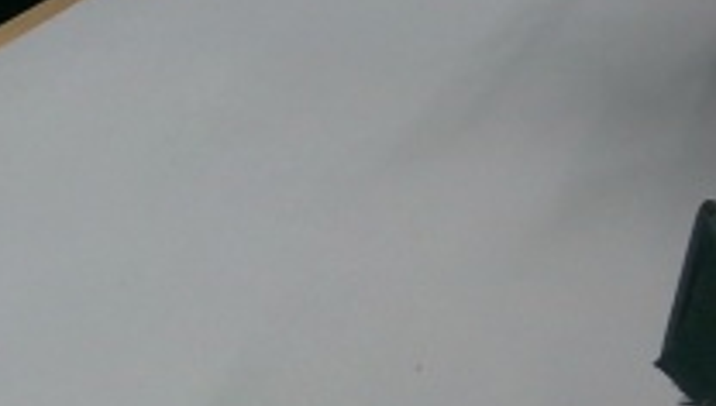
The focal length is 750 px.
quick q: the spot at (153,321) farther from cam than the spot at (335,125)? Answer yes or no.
no

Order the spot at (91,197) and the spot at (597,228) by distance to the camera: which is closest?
the spot at (597,228)

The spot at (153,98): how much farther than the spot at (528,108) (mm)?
roughly 62 mm

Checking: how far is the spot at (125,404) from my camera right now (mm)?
roughly 220 mm

